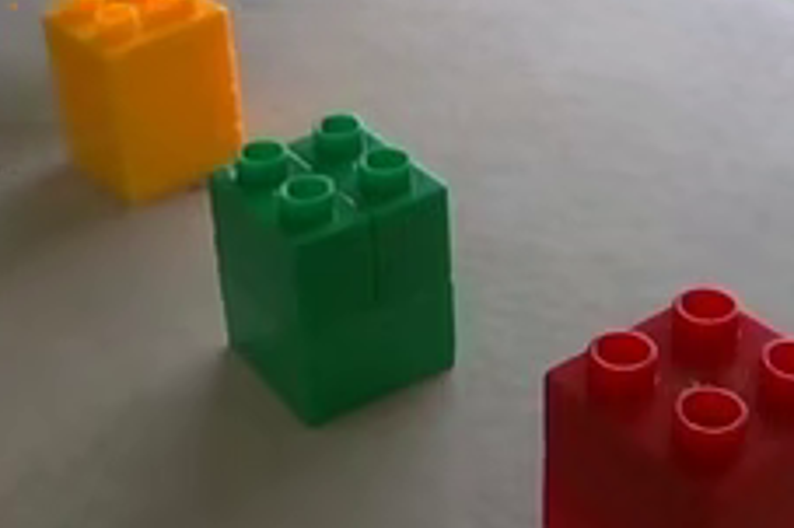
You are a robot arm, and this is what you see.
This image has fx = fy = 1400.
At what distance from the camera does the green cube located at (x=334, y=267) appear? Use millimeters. 221 mm.
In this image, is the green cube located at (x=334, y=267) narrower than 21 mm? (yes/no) No.
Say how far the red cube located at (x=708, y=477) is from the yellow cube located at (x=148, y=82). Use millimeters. 162 mm.
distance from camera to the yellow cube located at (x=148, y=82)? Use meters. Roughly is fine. 0.29 m.
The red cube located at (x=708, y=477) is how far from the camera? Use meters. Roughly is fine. 0.16 m.
